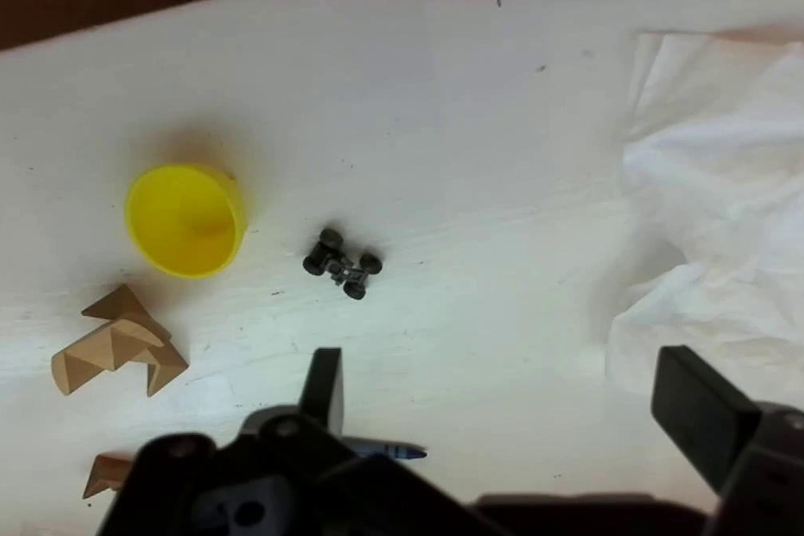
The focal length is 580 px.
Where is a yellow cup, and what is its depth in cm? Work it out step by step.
Location: (185, 215)
Edge pixels: (126, 221), (246, 221)
Size in the image = 246 - 126 = 120 px
Real size ~ 6.3 cm
Depth = focal length * real size / size in the image = 580 * 6.3 / 120 = 30.4 cm
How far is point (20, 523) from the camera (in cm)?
44.6
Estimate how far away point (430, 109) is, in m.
0.29
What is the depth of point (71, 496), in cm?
42.9
